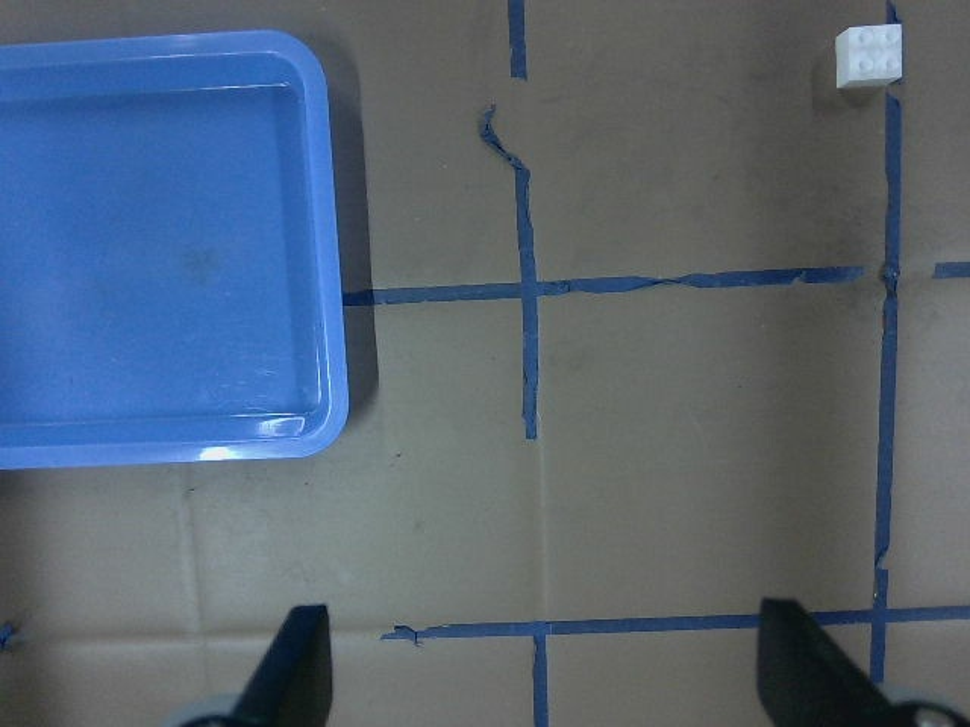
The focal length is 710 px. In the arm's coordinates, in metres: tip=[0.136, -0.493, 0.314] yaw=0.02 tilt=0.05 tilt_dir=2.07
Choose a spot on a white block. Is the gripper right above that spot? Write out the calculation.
White block: pixel (867, 49)
Where the gripper would land: (518, 416)
Offset right in the picture ≈ 0.216 m
Offset up in the picture ≈ 0.226 m
Picture right, in the arm's axes = (cos(yaw), sin(yaw)) = (cos(0.02), sin(0.02)) = (1.000, 0.020)
Picture up, in the arm's axes = (-sin(yaw), cos(yaw)) = (-0.020, 1.000)
Move = offset right × picture right + offset up × picture up = 0.216 × (1.000, 0.020) + 0.226 × (-0.020, 1.000) = (0.211, 0.230) m
New position = tip + move = (0.136, -0.493) + (0.211, 0.230) = (0.347, -0.263) m
Distance to move = √(0.211² + 0.230²) = 0.312 m
Lined up (within 0.02 m)? 0.312 ≥ 0.02, so no
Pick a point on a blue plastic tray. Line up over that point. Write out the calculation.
Blue plastic tray: pixel (173, 317)
Where the gripper would land: (518, 416)
Offset right in the picture ≈ -0.233 m
Offset up in the picture ≈ 0.072 m
Picture right, in the arm's axes = (cos(yaw), sin(yaw)) = (cos(0.02), sin(0.02)) = (1.000, 0.020)
Picture up, in the arm's axes = (-sin(yaw), cos(yaw)) = (-0.020, 1.000)
Move = offset right × picture right + offset up × picture up = -0.233 × (1.000, 0.020) + 0.072 × (-0.020, 1.000) = (-0.234, 0.067) m
New position = tip + move = (0.136, -0.493) + (-0.234, 0.067) = (-0.098, -0.426) m
Distance to move = √((-0.234)² + 0.067²) = 0.243 m
Lined up to begin with (within 0.02 m)? 0.243 ≥ 0.02, so no
